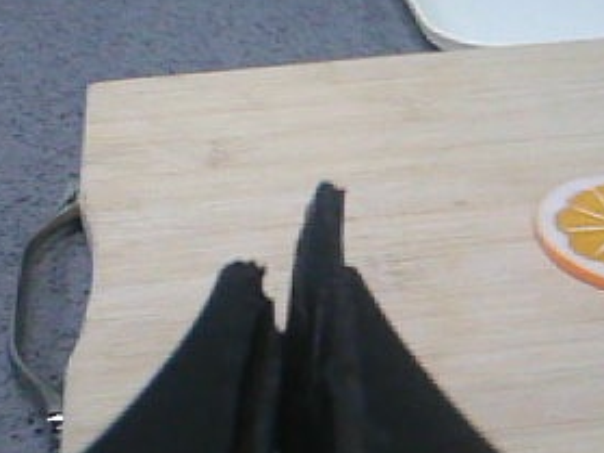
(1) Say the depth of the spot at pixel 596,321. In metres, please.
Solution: 0.305 meters
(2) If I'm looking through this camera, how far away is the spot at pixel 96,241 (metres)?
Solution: 0.340 meters
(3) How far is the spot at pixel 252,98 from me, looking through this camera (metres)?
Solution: 0.410 meters
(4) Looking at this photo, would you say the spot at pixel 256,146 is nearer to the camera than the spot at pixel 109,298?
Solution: No
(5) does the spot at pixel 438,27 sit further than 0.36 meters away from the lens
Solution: Yes
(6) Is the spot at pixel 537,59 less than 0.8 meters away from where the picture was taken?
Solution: Yes
